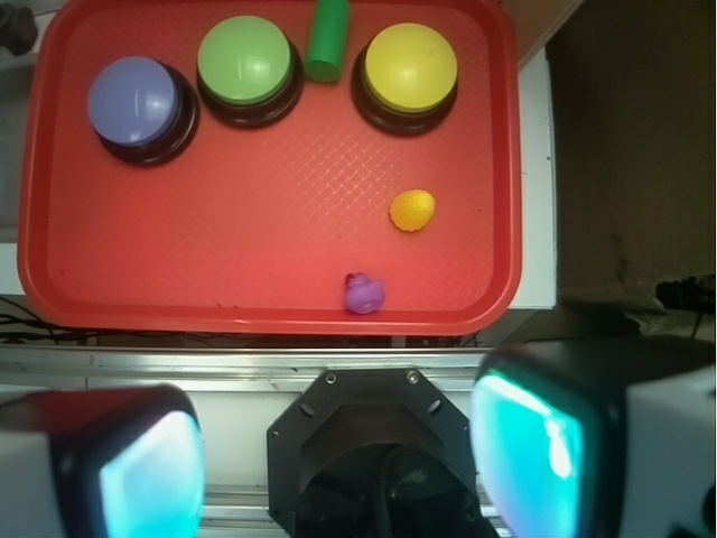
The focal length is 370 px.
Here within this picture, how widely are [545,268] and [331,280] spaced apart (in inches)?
7.13

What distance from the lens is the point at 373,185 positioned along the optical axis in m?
0.299

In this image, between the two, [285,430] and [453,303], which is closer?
[285,430]

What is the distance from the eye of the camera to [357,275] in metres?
0.282

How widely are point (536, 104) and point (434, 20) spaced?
4.51 inches

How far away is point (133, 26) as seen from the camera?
0.979 ft

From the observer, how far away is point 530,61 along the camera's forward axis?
312mm

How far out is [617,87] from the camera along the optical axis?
0.891 ft

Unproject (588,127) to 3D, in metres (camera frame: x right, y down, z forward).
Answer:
(0.212, -0.125, 0.300)

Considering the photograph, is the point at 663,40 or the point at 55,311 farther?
the point at 55,311

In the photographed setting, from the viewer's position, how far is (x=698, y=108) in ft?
0.693

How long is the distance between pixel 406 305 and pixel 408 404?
77mm

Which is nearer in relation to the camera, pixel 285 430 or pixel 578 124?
pixel 285 430

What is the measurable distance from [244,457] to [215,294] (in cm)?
12.9

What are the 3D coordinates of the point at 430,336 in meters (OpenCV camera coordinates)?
(0.070, 0.049, 0.287)

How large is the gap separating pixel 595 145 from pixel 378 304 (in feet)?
0.754

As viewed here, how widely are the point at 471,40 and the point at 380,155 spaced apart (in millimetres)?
132

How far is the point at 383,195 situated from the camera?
300mm

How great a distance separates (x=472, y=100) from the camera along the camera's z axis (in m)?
0.305

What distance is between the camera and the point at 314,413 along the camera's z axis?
0.259m

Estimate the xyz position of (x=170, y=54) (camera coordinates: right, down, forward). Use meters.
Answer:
(-0.143, -0.186, 0.298)
